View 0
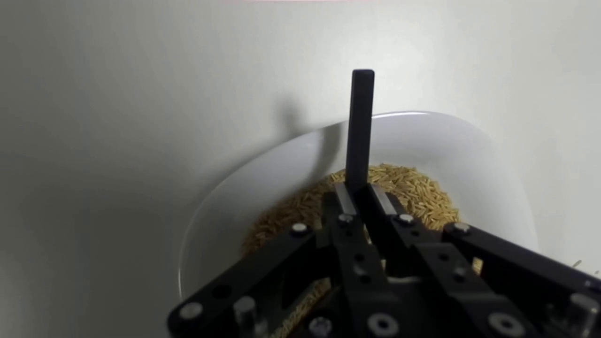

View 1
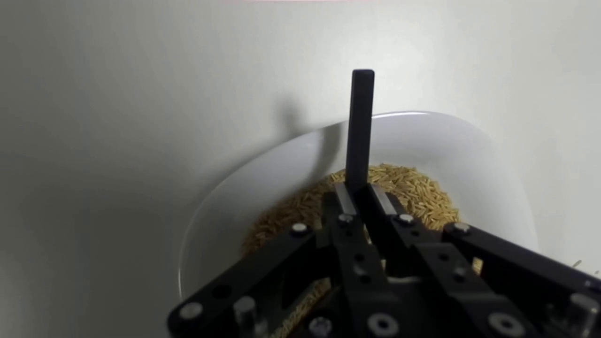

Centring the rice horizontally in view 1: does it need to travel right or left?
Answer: left
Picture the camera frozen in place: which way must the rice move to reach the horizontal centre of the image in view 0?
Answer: left
